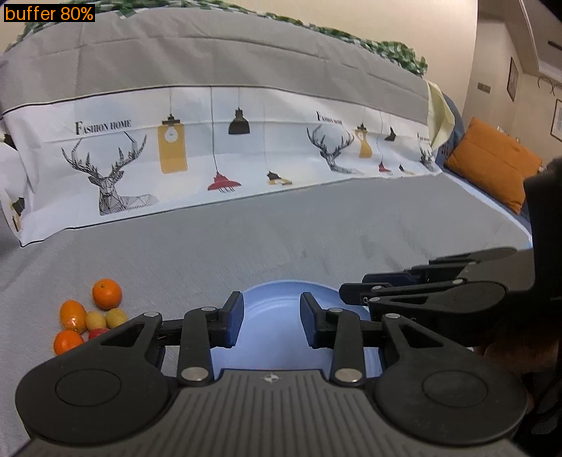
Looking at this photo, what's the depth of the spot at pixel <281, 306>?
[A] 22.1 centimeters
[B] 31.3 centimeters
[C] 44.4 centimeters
[B]
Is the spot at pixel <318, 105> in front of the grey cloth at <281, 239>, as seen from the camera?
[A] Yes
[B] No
[B]
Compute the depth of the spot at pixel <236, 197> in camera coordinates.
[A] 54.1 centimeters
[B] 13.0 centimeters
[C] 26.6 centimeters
[A]
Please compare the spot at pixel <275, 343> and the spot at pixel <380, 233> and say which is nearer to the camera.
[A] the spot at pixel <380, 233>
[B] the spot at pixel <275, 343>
[B]
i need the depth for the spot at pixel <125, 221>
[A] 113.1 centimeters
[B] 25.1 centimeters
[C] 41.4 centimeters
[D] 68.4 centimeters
[C]
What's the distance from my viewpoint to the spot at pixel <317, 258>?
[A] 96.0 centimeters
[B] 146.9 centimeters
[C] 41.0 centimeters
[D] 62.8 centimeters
[C]
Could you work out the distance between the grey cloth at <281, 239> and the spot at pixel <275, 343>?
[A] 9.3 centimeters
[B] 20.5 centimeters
[B]
